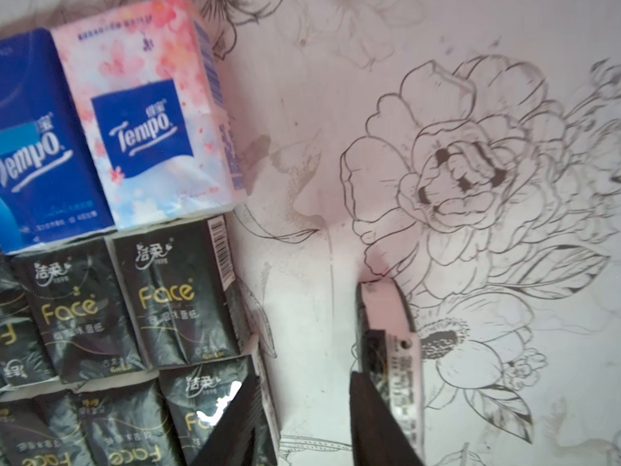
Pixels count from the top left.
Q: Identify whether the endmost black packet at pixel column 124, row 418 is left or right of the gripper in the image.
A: Left
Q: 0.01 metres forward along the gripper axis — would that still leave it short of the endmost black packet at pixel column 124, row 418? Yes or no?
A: Yes
